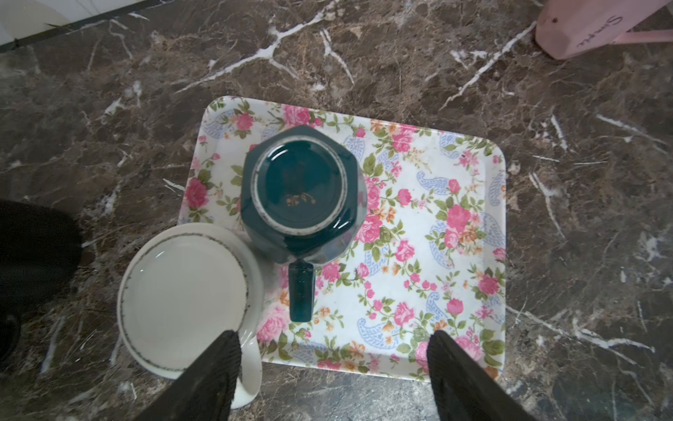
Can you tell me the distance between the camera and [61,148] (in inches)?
8.83

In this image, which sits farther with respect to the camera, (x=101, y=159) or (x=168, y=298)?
(x=101, y=159)

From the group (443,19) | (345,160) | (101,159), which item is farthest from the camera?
(443,19)

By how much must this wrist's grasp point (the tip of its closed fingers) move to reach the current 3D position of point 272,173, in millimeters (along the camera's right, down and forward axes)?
(-29, -68, 20)

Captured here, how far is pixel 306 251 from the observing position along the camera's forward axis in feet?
0.374

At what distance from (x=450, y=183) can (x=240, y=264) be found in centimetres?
21.0

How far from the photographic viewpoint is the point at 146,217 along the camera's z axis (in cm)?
21.9

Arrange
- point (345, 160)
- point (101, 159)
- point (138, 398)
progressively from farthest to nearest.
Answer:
point (101, 159) → point (138, 398) → point (345, 160)

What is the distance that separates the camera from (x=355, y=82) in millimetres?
256

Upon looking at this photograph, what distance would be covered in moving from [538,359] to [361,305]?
0.578ft

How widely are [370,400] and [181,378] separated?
0.629ft

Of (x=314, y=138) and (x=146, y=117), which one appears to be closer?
(x=314, y=138)

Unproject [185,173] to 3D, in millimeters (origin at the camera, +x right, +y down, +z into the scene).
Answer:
(-143, -34, 228)

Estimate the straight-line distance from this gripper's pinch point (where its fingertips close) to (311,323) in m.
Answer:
0.126

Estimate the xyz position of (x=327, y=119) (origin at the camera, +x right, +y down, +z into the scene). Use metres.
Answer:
(-0.007, -0.084, 0.234)

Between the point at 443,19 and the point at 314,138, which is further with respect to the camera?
the point at 443,19

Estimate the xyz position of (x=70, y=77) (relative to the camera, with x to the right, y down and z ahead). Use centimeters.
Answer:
(-26.5, -12.6, 23.6)

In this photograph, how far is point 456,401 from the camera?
0.249ft

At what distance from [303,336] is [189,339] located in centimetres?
10.3

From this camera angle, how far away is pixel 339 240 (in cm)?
12.2

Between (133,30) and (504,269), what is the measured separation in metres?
0.448

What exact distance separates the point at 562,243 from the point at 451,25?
0.256 m

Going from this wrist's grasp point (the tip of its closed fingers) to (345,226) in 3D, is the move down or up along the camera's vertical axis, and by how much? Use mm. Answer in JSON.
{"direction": "up", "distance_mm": 44}

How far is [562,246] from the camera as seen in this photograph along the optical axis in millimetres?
241

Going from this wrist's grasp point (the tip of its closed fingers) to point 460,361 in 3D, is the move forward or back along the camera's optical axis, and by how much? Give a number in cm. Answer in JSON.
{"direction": "back", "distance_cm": 2.0}

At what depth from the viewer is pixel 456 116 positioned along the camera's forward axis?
0.257m

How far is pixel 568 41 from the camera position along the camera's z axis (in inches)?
9.75
